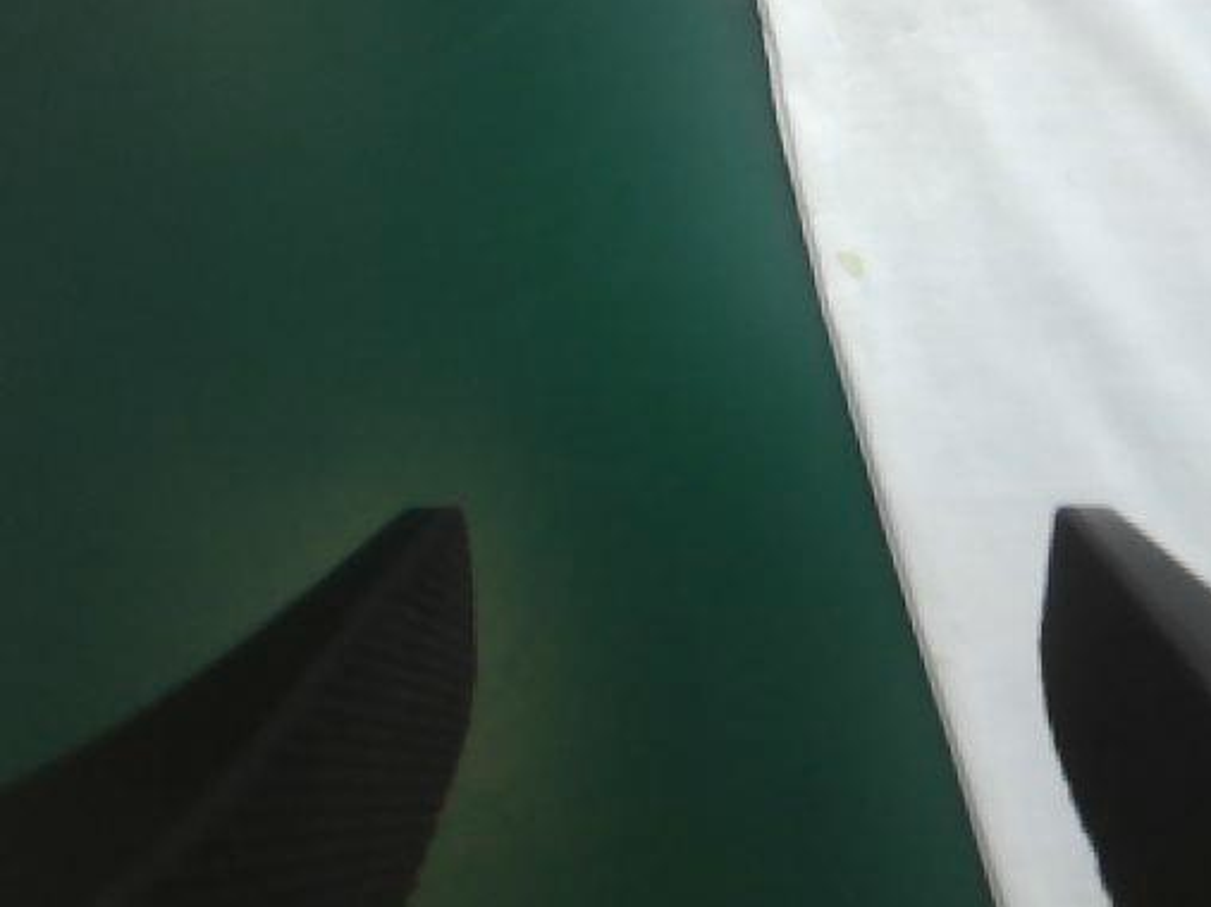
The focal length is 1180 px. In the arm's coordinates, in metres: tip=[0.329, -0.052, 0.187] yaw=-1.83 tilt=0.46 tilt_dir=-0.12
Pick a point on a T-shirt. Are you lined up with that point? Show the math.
T-shirt: at (1195, 173)
Spot straight below the gripper: (804, 491)
Offset right in the picture ≈ 0.076 m
Offset up in the picture ≈ 0.058 m
Picture right, in the arm's axes = (cos(yaw), sin(yaw)) = (cos(-1.83), sin(-1.83)) = (-0.256, -0.967)
Picture up, in the arm's axes = (-sin(yaw), cos(yaw)) = (0.967, -0.256)
Move = offset right × picture right + offset up × picture up = 0.076 × (-0.256, -0.967) + 0.058 × (0.967, -0.256) = (0.037, -0.088) m
Target = tip + move = (0.329, -0.052) + (0.037, -0.088) = (0.366, -0.140) m
Distance to move = √(0.037² + (-0.088)²) = 0.095 m
Lined up (within 0.02 m)? 0.095 ≥ 0.02, so no
